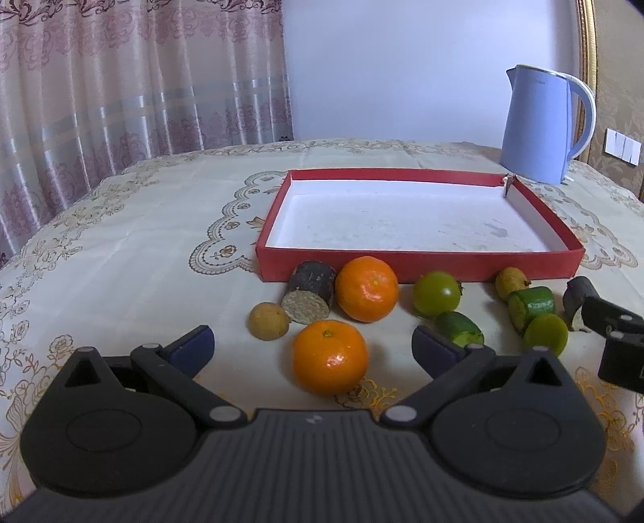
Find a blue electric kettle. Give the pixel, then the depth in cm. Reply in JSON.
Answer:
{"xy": [541, 126], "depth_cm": 40.4}

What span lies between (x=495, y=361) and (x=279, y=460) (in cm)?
7.4

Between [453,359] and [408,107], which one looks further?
[408,107]

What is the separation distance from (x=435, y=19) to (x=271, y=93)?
2.579 ft

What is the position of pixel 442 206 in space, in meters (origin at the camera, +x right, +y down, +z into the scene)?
(0.159, -0.061, 0.346)

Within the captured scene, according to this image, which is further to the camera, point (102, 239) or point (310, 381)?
point (102, 239)

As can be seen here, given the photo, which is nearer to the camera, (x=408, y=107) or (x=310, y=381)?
(x=310, y=381)

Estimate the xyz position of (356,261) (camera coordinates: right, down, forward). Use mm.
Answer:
(28, 4, 203)

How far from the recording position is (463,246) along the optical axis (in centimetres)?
27.6

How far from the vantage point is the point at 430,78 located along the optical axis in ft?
3.10

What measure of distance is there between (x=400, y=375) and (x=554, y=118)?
1.840 feet

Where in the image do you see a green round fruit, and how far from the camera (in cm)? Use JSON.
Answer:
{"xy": [437, 295], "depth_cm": 19.1}

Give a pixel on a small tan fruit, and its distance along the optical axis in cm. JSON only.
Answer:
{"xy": [268, 321], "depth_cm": 18.5}

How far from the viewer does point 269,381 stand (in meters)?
0.17

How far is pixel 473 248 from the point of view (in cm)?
27.3

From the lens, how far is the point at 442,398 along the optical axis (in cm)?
6.5

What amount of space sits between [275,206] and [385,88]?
1023 millimetres

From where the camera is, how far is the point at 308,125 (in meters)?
1.29

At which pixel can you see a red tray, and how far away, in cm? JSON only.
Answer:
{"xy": [419, 264], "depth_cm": 21.7}

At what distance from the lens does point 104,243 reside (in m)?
0.32

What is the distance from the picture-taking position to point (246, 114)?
114.4 centimetres
